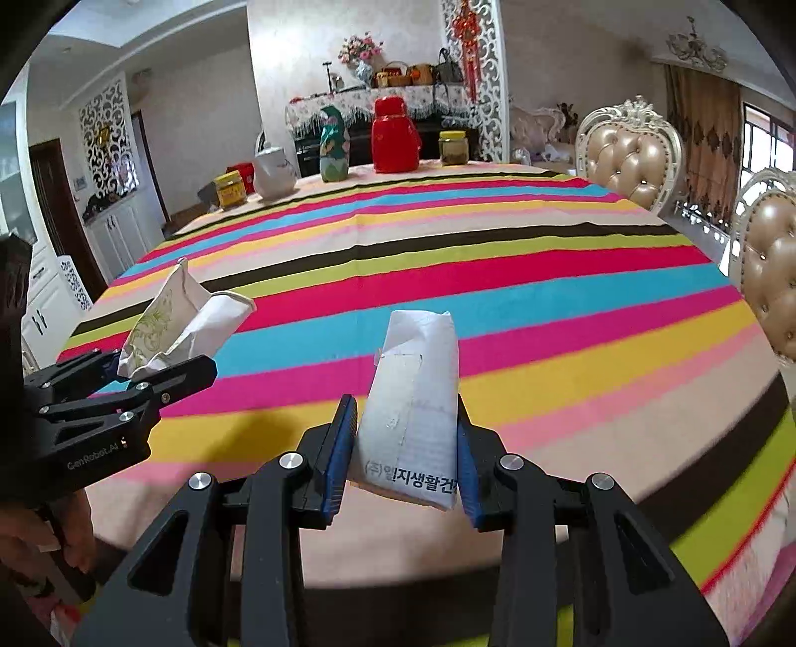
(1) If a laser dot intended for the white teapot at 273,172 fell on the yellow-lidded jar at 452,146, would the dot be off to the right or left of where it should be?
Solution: Right.
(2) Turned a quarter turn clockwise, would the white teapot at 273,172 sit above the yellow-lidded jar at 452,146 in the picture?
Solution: Yes.
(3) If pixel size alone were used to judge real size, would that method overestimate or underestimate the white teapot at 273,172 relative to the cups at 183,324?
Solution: Underestimate.
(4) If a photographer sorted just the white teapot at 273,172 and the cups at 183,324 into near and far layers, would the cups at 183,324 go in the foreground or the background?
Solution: The foreground.
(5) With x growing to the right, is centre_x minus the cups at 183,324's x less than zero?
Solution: No.
